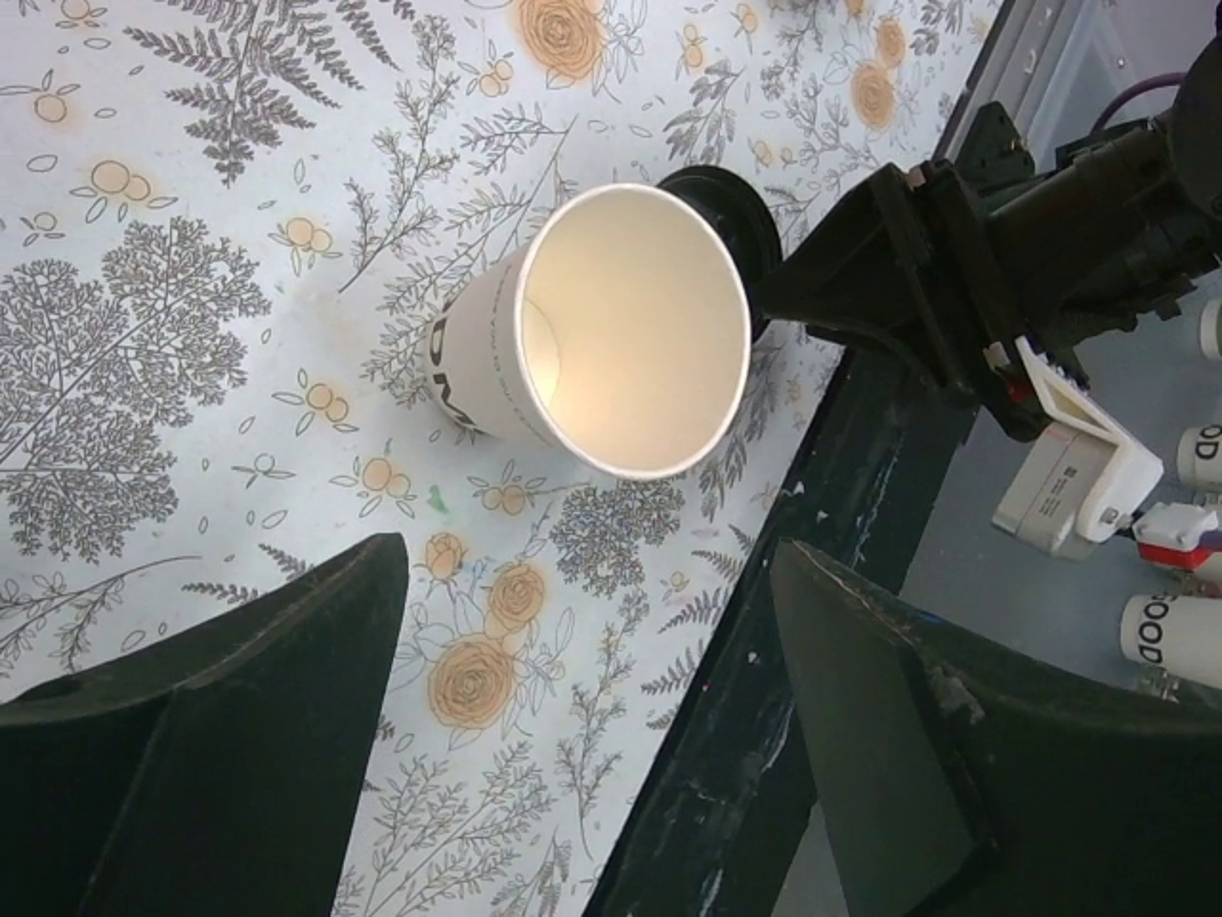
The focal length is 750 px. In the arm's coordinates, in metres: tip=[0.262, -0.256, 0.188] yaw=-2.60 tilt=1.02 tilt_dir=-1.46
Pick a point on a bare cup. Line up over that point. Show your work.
Bare cup: pixel (634, 354)
Where the gripper would land: (351, 514)
Offset right in the picture ≈ 0.087 m
Offset up in the picture ≈ 0.061 m
Picture right, in the arm's axes = (cos(yaw), sin(yaw)) = (cos(-2.60), sin(-2.60)) = (-0.857, -0.516)
Picture up, in the arm's axes = (-sin(yaw), cos(yaw)) = (0.516, -0.857)
Move = offset right * picture right + offset up * picture up = 0.087 * (-0.857, -0.516) + 0.061 * (0.516, -0.857) = (-0.043, -0.097) m
New position = tip + move = (0.262, -0.256) + (-0.043, -0.097) = (0.219, -0.353) m
Distance to move = sqrt((-0.043)^2 + (-0.097)^2) = 0.106 m
Lined up before moving (within 0.02 m)? 0.106 >= 0.02, so no
